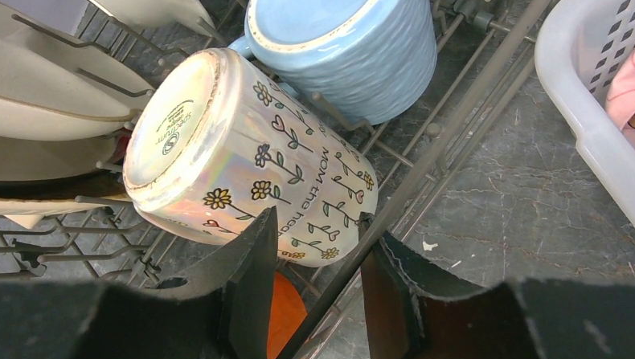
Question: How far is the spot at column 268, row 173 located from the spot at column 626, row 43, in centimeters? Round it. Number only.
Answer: 20

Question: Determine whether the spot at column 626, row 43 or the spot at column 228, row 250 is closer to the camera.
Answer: spot at column 228, row 250

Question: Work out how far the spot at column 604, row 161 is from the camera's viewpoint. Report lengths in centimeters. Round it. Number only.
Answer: 14

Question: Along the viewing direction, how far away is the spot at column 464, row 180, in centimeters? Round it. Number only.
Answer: 26

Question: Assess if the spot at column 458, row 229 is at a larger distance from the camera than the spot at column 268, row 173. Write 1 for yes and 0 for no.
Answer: 1

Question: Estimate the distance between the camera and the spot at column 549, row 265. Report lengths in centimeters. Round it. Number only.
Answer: 23

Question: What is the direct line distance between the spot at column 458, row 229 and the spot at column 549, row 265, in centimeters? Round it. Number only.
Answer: 6

